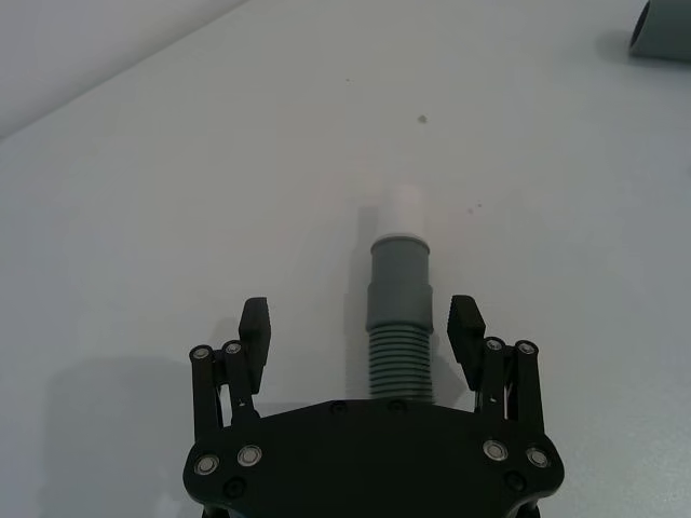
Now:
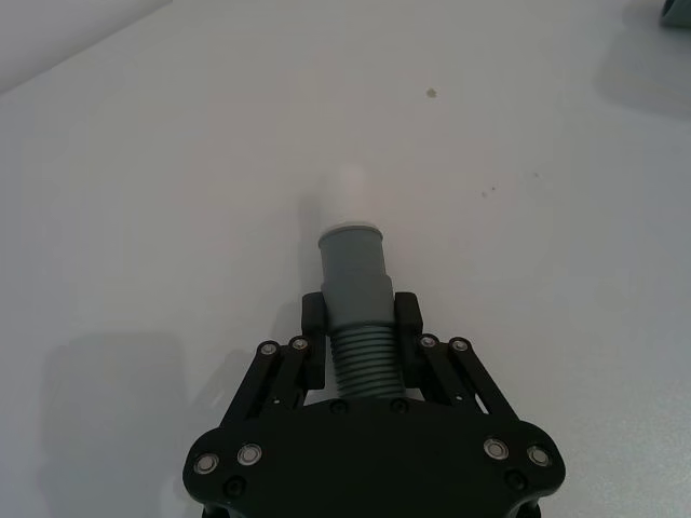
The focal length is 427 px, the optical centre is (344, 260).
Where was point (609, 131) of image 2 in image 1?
[582, 156]
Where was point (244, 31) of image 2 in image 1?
[247, 71]
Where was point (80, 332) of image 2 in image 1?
[101, 349]
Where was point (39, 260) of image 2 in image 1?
[63, 284]
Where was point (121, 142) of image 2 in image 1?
[136, 175]
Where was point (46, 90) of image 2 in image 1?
[68, 128]
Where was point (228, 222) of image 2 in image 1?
[234, 247]
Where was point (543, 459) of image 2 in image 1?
on the gripper
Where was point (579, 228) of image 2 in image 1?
[554, 246]
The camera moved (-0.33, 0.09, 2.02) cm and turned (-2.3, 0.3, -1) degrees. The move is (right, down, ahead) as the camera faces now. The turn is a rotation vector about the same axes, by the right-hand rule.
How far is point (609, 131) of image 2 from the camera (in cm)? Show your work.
Match in image 1: (582, 156)
Lens distortion: small
Without the rotation = (582, 156) rotated by (2.3, -0.3, 1) degrees = (583, 142)
Parallax in x = 583 - 609 = -26 px
Pixels from centre = 583 - 344 = 239 px
Depth = (focal length * move right - pixels from centre * move ahead) / parallax = (427 * (-0.33) - 239 * 2.02) / (-26) = (-140.91 - 482.78) / (-26) = -623.69 / (-26) = 24.0 cm
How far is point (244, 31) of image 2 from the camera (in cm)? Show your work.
Match in image 1: (247, 71)
Lens distortion: small
Without the rotation = (247, 71) rotated by (2.3, -0.3, 1) degrees = (246, 48)
Parallax in y = 48 - 31 = 17 px
Pixels from centre = 48 - 260 = -212 px
Depth = (focal length * move down - pixels from centre * move ahead) / parallax = (427 * 0.09 - (-212) * 2.02) / 17 = (38.43 - (-428.24)) / 17 = 466.67 / 17 = 27.5 cm
